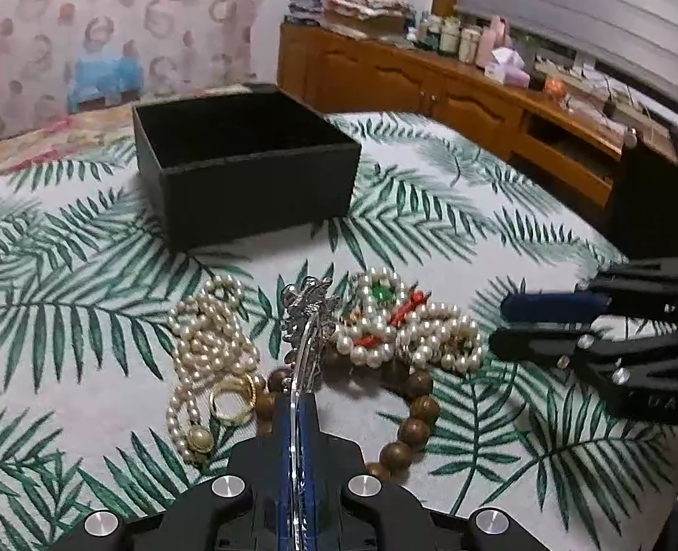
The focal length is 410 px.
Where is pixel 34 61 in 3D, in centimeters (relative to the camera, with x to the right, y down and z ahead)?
(-139.3, -106.5, 133.2)

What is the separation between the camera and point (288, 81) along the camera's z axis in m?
2.149

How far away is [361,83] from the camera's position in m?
1.689

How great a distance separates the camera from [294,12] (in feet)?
6.375

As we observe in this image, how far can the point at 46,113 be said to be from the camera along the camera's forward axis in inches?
59.71

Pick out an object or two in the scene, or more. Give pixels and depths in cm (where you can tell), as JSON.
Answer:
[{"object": "silver hair clip", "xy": [307, 318], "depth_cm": 13.6}, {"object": "gold ring", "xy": [233, 400]}, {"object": "wooden sideboard", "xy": [461, 86], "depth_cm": 129.6}, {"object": "cream pearl necklace", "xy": [206, 344]}, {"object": "open black box", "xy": [243, 172], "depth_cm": 21.9}]

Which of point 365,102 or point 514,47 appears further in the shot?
point 365,102

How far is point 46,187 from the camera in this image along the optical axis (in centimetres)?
26.9

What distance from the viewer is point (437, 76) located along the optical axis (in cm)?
136.7

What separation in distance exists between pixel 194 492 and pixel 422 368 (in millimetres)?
136

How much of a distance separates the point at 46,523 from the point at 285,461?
0.110 metres

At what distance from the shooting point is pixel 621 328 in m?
0.255

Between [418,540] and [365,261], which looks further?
[365,261]

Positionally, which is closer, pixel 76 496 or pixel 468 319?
pixel 76 496

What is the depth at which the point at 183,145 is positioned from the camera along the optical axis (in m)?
0.303

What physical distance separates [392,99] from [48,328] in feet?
5.387

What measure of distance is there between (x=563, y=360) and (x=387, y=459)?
90 mm

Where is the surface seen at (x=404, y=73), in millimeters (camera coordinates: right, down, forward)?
(277, -809, 1484)
